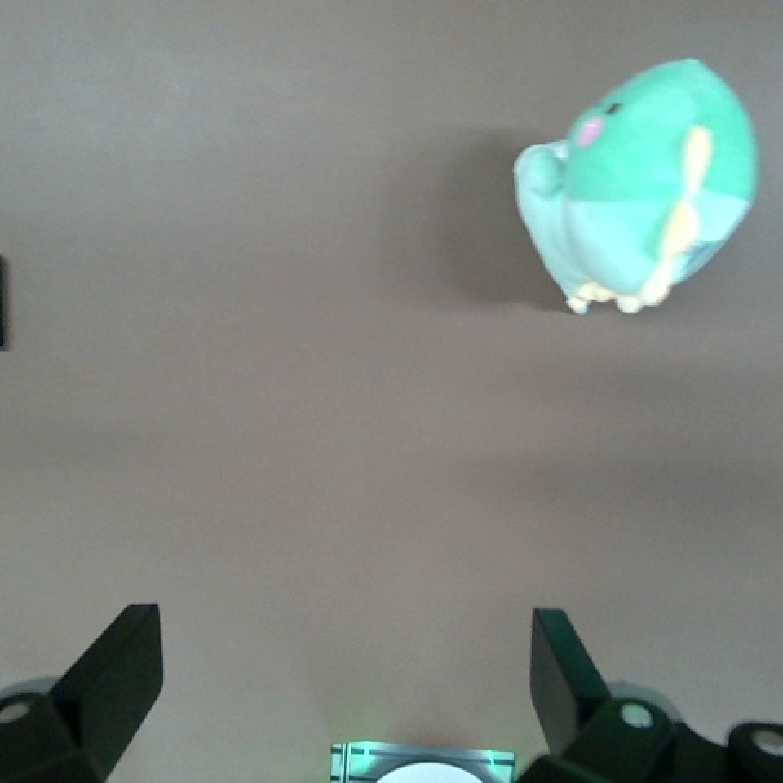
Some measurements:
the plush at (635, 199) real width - 0.112 m
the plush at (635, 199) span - 0.163 m
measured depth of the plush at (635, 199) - 0.346 m
